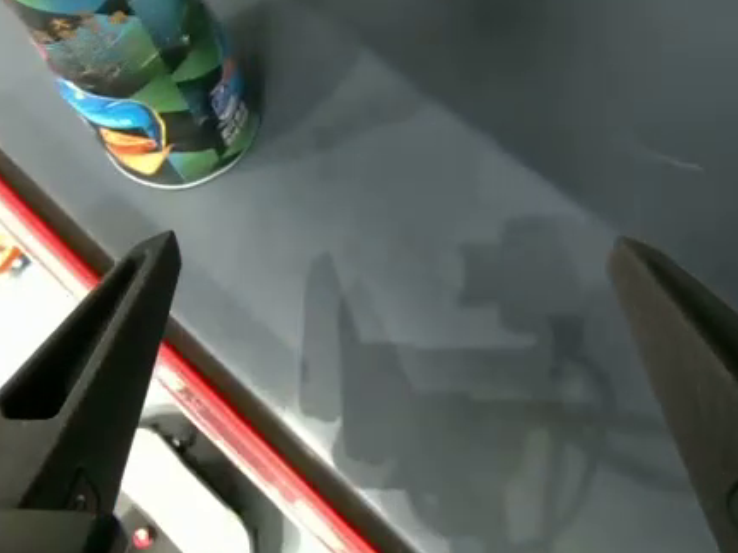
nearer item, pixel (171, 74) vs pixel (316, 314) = Pixel (171, 74)
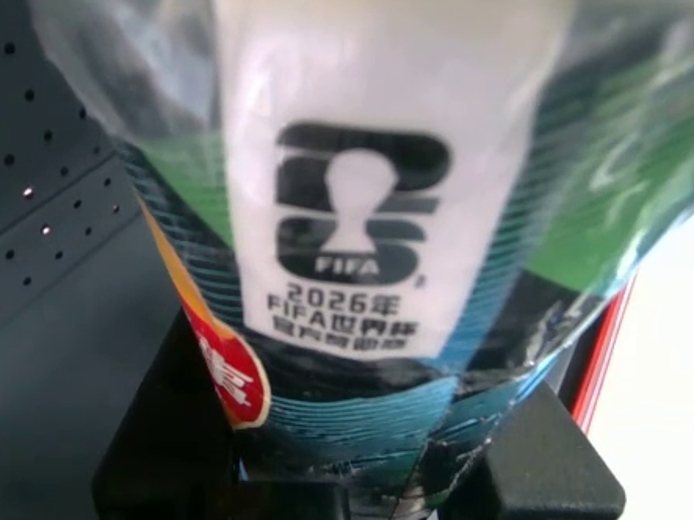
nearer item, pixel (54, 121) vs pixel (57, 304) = Pixel (54, 121)
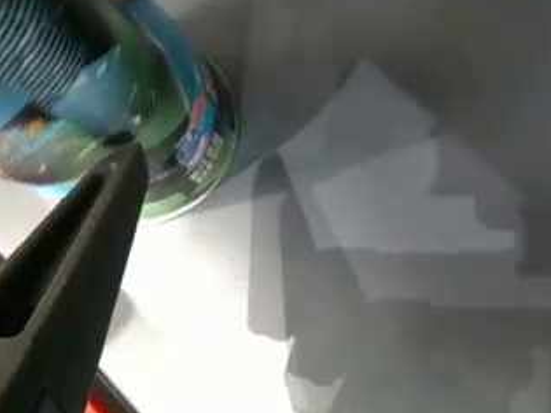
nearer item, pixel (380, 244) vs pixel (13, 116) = Pixel (13, 116)
